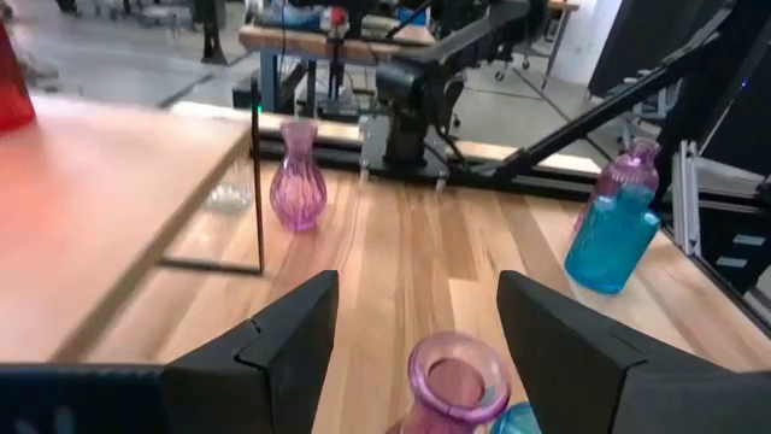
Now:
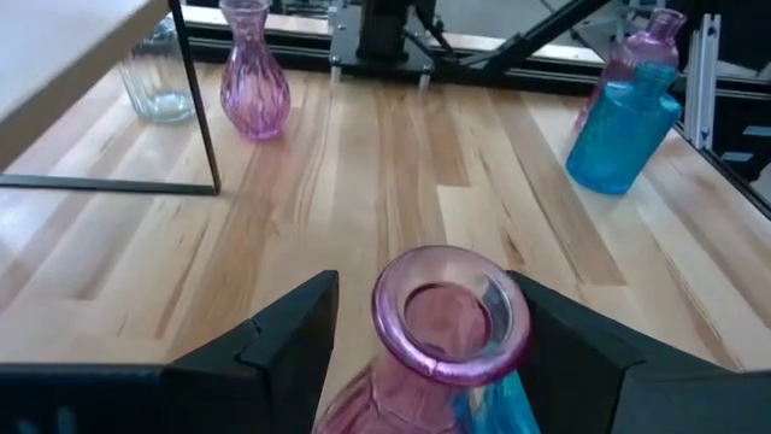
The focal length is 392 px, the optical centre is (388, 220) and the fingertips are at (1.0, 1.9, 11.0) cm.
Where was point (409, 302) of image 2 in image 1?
[431, 371]
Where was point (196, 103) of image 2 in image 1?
[257, 200]
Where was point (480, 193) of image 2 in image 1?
[486, 288]
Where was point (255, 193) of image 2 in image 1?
[292, 277]
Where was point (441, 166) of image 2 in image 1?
[453, 262]
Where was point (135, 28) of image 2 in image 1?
[228, 160]
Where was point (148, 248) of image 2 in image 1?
[201, 320]
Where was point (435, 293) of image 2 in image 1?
[448, 366]
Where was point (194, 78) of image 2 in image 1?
[258, 181]
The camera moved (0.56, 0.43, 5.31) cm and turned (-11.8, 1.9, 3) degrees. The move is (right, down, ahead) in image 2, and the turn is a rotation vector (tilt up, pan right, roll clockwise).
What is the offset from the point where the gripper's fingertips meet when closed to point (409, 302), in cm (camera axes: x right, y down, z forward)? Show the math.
In image 1: (431, 371)
Lens distortion: small
Without the rotation = (431, 371) rotated by (11.8, -1.9, -3) degrees = (421, 282)
Disparity in y = 282 - 302 = -20 px
Pixels from centre = 282 - 220 = 62 px
Depth = (focal length * move down - pixels from centre * move ahead) / disparity = (392 * 0.43 - 62 * 5.31) / (-20) = (168.56 - 329.22) / (-20) = -160.66 / (-20) = 8.0 cm
Right of the camera = (x - centre x) * depth / focal length = (409 - 388) * 8.0 / 392 = 0.4 cm
Down from the camera = (y - centre y) * depth / focal length = (302 - 220) * 8.0 / 392 = 1.7 cm
From the fingertips = (right, down, depth) - fingertips = (0.4, 1.7, 8.0) - (1.0, 1.9, 11.0) = (-0.6, -0.2, -3.0) cm
Is that point where the fingertips would close? maybe
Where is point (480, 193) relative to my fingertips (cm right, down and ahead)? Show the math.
In image 1: (486, 288)
Lens distortion: small
Without the rotation = (486, 288) rotated by (11.8, -1.9, -3) degrees = (472, 202)
Disparity in y = 202 - 193 = 9 px, too small to triangulate
Depth by eye: about 34.4 cm
Right of the camera = (x - centre x) * depth / focal length = (480 - 388) * 34.4 / 392 = 8.1 cm
Down from the camera = (y - centre y) * depth / focal length = (193 - 220) * 34.4 / 392 = -2.4 cm
From the fingertips = (right, down, depth) - fingertips = (8.1, -2.4, 34.4) - (1.0, 1.9, 11.0) = (7.1, -4.3, 23.4) cm
Is that point where the fingertips would close? no
